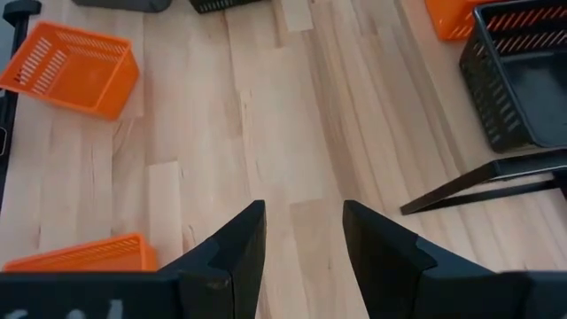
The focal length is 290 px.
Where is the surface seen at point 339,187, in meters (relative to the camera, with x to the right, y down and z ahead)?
(0.076, 0.034, 0.372)

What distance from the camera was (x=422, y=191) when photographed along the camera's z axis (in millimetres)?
368

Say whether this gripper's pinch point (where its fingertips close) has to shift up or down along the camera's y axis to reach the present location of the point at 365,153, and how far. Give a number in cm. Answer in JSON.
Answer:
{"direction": "up", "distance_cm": 2.8}

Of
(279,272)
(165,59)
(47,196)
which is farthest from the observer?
(165,59)

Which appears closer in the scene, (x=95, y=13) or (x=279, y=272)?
(x=279, y=272)

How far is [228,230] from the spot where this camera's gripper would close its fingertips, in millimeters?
40

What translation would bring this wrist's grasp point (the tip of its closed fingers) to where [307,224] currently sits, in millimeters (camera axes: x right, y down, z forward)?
(23, 61, 249)

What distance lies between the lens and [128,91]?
1.372 feet

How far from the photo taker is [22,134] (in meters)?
0.413

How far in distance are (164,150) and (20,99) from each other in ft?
0.818

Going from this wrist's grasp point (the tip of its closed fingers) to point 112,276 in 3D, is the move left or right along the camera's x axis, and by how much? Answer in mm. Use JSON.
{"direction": "left", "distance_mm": 31}

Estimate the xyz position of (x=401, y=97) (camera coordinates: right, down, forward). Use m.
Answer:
(0.173, -0.090, 0.409)

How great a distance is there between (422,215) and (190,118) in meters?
0.338

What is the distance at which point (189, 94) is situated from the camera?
424 mm

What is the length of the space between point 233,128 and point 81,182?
0.218 meters

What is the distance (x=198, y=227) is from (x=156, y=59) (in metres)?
0.272

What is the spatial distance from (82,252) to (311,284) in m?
0.264

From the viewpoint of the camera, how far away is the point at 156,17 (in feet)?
1.561

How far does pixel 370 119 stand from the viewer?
40.0 centimetres

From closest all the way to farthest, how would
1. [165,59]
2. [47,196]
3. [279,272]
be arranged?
[279,272], [47,196], [165,59]

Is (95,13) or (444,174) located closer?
(444,174)

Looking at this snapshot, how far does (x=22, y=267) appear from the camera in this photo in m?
0.308

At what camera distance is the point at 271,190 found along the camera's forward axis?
37.3cm

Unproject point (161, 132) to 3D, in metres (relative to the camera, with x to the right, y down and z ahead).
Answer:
(-0.168, -0.040, 0.405)

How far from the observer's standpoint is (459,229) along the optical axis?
0.352 m

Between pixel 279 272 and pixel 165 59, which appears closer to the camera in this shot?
pixel 279 272

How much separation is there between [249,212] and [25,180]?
17.74 inches
